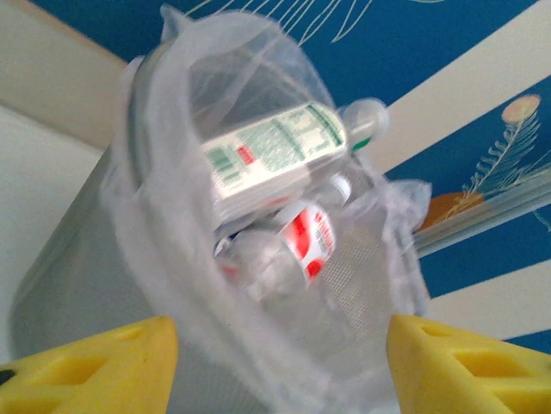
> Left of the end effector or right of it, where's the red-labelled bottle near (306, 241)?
right
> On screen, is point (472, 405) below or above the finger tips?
below
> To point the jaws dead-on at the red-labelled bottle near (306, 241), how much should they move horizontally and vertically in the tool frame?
right: 20 mm, down: 61 mm
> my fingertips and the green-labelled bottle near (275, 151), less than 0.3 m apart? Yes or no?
yes
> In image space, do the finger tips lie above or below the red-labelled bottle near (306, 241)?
below
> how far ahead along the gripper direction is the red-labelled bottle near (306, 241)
147 mm
